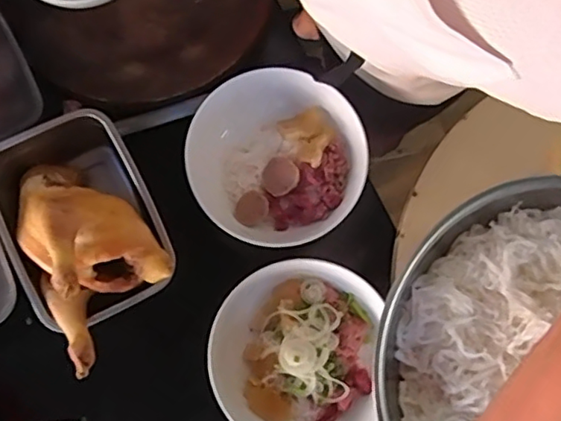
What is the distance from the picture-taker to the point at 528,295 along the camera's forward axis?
0.555 meters

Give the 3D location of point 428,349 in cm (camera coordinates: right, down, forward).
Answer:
(14.5, 13.5, 56.5)

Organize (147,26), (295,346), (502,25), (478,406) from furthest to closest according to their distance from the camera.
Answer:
(147,26) > (295,346) > (478,406) > (502,25)

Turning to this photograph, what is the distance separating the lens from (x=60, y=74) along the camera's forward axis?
655 millimetres

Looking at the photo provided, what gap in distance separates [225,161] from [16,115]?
237 millimetres

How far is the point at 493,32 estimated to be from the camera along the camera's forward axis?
25.8cm

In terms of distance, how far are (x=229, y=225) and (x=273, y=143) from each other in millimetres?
106

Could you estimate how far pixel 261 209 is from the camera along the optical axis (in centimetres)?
64.5

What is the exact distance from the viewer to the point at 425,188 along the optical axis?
25.78 inches

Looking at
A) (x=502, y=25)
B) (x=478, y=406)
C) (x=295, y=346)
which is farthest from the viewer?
(x=295, y=346)

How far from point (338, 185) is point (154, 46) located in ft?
0.888

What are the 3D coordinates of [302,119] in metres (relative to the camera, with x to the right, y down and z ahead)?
(0.025, -0.106, 0.668)

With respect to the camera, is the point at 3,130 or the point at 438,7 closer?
the point at 438,7

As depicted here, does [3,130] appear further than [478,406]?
Yes

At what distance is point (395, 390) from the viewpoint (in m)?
0.574

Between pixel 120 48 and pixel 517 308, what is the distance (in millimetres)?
514

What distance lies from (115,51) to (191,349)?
43.3 centimetres

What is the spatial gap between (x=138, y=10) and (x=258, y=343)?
0.410m

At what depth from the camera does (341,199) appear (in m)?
0.643

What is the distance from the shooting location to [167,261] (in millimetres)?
573

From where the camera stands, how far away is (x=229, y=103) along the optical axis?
2.096ft

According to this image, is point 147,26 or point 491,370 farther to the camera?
point 147,26

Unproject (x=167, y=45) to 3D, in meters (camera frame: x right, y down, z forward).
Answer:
(-0.133, -0.194, 0.672)
